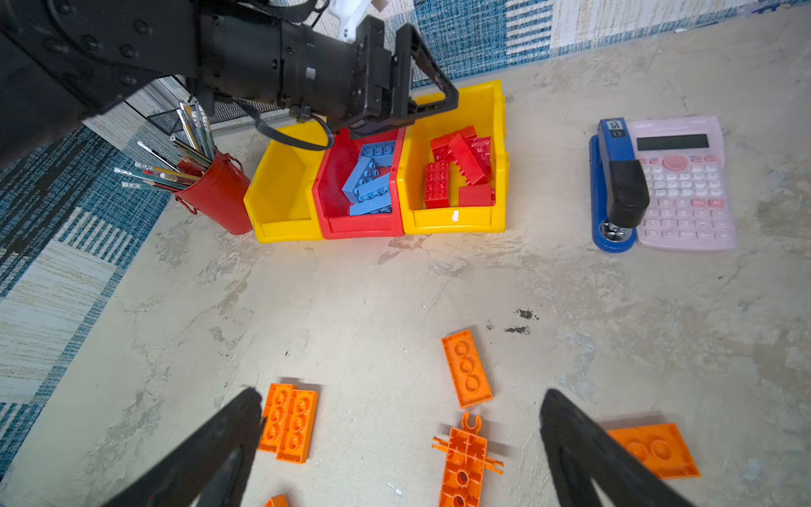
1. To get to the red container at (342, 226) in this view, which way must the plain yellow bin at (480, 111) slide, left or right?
Left.
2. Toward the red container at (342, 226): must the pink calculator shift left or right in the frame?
Left.
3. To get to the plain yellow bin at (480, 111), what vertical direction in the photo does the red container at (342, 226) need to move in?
Up.
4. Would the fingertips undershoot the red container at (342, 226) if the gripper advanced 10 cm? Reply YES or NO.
YES.
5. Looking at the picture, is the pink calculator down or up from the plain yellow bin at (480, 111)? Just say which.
Down.
